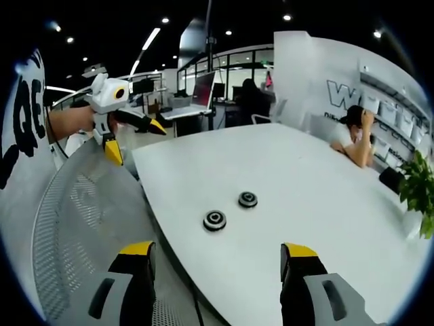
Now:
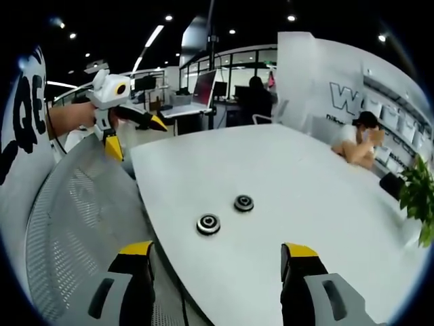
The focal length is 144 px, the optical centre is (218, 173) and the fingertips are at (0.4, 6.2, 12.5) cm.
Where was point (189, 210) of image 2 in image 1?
[194, 207]
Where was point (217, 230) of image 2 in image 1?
[223, 225]
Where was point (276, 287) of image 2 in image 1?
[277, 285]
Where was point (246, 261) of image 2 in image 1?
[252, 256]
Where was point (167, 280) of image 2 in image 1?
[175, 278]
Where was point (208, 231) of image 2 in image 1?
[214, 227]
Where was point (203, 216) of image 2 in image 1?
[210, 212]
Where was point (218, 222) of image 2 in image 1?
[223, 218]
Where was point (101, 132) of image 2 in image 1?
[100, 137]
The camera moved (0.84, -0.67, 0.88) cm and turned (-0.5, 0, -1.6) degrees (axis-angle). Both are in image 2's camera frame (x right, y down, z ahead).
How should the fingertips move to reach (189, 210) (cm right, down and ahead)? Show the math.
Same point in image 1: (194, 207)
Lens distortion: small
Corrected for the turn = (194, 207) rotated by (0.5, 0, 1.6) degrees = (193, 205)
Parallax in y = 205 − 210 = -5 px, too small to triangulate
Estimated depth ≈ 29.3 cm
Right of the camera ≈ -6.1 cm
Down from the camera ≈ 7.8 cm
Offset = (right, down, depth) − fingertips = (-6.1, 7.8, 29.3) − (0.4, 6.2, 12.5) = (-6.5, 1.6, 16.8) cm
Between the fingers? no
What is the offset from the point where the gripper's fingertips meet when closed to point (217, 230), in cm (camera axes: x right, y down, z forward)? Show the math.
Same point in image 1: (223, 225)
Lens distortion: small
Corrected for the turn = (223, 225) rotated by (0.5, 0, 1.6) degrees = (222, 224)
Parallax in y = 224 − 230 = -6 px, too small to triangulate
Estimated depth ≈ 24.3 cm
Right of the camera ≈ -0.2 cm
Down from the camera ≈ 10.1 cm
Offset = (right, down, depth) − fingertips = (-0.2, 10.1, 24.3) − (0.4, 6.2, 12.5) = (-0.6, 3.9, 11.8) cm
Between the fingers? no
